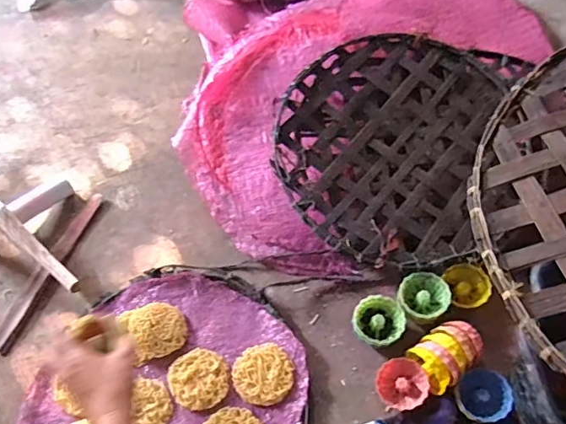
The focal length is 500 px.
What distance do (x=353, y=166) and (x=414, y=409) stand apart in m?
0.337

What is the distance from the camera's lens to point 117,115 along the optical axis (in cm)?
86.5

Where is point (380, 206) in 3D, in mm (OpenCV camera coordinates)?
(134, -6, 689)

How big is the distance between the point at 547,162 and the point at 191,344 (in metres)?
0.465

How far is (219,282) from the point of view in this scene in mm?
686

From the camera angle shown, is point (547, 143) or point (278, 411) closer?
point (547, 143)

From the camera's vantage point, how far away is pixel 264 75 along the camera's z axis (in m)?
0.816

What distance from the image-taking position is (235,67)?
0.818 meters

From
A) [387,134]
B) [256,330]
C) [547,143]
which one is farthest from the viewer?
[387,134]

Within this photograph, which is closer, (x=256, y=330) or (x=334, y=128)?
(x=256, y=330)

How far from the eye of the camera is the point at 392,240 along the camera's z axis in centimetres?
66.9

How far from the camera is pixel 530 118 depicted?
0.418 m

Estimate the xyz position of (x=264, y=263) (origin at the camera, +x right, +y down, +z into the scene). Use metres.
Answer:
(-0.026, 0.074, 0.703)

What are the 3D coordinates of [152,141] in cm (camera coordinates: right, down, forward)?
(-21.2, -11.1, 83.4)

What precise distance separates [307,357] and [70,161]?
1.634ft

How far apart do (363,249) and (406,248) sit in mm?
66

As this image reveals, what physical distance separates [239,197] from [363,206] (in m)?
0.178

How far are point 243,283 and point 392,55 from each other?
0.410 metres

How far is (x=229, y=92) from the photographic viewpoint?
0.802 m

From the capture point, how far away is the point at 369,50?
0.784 m

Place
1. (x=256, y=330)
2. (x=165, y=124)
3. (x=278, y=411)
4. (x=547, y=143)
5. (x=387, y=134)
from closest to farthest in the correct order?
(x=547, y=143) → (x=278, y=411) → (x=256, y=330) → (x=387, y=134) → (x=165, y=124)

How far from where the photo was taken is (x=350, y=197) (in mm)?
687

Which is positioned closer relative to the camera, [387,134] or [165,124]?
[387,134]
